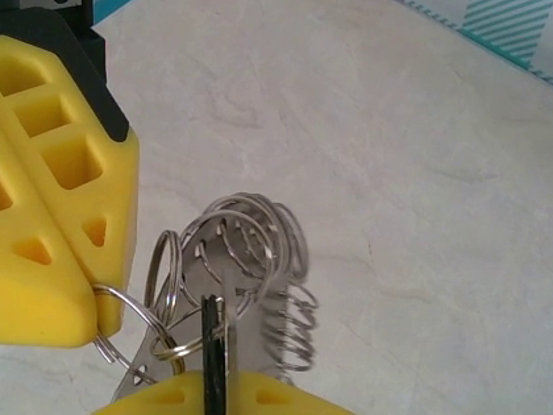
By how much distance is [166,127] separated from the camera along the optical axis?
0.608 m

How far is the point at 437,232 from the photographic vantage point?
497mm

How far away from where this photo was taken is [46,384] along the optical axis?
18.61 inches

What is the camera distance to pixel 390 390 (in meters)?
0.436

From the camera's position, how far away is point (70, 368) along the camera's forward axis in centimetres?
47.8

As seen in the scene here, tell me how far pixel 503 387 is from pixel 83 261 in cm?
41.9

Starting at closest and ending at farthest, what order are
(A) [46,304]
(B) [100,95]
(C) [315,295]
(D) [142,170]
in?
(A) [46,304], (B) [100,95], (C) [315,295], (D) [142,170]

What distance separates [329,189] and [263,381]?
0.455 metres

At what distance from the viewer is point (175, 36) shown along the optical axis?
26.84 inches

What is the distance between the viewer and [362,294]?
1.568ft

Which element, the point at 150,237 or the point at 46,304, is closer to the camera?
the point at 46,304

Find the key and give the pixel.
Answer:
[215,349]

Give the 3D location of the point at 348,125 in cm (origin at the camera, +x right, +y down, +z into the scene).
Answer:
(7.6, -8.8, 57.0)

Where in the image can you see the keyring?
(262,247)

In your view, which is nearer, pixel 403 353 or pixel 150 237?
pixel 403 353

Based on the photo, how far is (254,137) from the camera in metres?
0.581

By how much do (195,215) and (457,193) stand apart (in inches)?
10.18

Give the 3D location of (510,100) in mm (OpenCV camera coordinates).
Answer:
(236, -109, 556)
